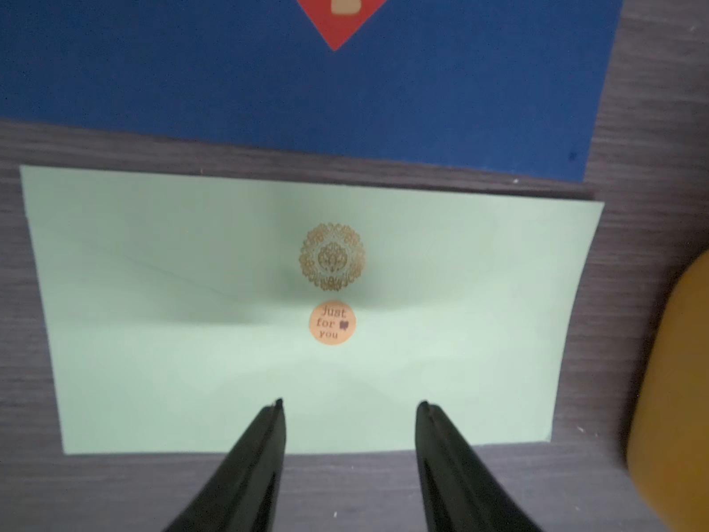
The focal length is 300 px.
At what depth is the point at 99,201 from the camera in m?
0.10

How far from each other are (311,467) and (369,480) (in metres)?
0.03

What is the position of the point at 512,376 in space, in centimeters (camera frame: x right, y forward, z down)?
(7.4, 14.4, 4.8)

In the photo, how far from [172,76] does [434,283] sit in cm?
12.1

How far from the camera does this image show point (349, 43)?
0.10 m

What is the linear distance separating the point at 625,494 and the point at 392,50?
0.24 m

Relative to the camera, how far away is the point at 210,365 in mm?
123

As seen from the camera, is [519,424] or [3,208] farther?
[519,424]

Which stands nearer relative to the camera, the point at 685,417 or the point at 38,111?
the point at 38,111

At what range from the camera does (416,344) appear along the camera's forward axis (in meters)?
0.13

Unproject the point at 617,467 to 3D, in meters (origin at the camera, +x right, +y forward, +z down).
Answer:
(0.141, 0.167, 0.101)

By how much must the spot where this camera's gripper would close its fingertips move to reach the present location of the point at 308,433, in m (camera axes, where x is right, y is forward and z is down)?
(-0.017, 0.040, 0.023)

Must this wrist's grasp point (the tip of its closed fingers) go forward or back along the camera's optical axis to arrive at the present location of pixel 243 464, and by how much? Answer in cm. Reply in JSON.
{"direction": "back", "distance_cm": 2.8}

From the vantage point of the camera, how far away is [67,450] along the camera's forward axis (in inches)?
4.83

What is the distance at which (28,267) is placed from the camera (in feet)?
0.34

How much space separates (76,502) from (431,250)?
18.6cm

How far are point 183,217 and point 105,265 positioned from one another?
0.04m

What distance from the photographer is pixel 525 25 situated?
108mm

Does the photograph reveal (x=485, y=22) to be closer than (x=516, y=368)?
Yes

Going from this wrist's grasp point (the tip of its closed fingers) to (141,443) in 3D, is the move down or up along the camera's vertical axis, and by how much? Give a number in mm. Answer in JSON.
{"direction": "down", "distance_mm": 24}

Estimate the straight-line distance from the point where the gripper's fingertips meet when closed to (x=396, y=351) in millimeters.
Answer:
45

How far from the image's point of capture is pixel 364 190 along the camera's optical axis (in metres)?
0.12

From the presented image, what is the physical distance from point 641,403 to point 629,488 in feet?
0.19

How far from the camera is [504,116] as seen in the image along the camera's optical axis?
0.377 ft

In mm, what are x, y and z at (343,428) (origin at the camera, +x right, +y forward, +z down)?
(-5, 138, 70)
